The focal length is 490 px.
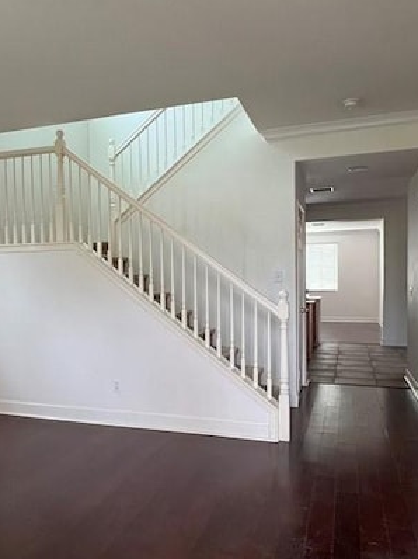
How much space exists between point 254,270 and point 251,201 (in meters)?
0.72

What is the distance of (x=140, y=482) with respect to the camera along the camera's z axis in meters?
3.05

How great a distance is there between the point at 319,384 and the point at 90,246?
3.34m

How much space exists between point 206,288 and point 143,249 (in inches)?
52.8

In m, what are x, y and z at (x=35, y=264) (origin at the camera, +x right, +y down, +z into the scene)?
(-1.70, -0.13, 4.62)

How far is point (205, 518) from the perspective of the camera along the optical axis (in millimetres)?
2573

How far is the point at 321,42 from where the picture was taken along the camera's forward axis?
319 cm

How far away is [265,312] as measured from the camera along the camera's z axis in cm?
500

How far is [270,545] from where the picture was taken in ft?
7.62

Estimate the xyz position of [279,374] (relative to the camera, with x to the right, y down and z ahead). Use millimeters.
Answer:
(599, 841, 4302)

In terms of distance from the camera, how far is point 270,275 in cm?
509

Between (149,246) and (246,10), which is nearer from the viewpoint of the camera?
(246,10)

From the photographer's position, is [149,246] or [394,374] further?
[394,374]

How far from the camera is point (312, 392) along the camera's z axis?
222 inches

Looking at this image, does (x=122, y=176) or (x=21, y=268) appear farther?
(x=122, y=176)

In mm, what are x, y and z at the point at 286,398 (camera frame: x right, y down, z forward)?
(605, 961, 3935)

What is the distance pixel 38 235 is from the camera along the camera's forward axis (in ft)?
15.9

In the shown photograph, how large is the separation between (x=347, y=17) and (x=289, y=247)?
2418 millimetres

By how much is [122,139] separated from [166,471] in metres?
4.26

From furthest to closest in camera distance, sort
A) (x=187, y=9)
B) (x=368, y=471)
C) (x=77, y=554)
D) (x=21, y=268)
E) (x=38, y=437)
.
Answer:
(x=21, y=268) → (x=38, y=437) → (x=368, y=471) → (x=187, y=9) → (x=77, y=554)

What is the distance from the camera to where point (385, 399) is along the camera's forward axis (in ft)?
17.4

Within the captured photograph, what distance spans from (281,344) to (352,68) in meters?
2.11

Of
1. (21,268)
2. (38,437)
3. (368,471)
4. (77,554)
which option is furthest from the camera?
(21,268)
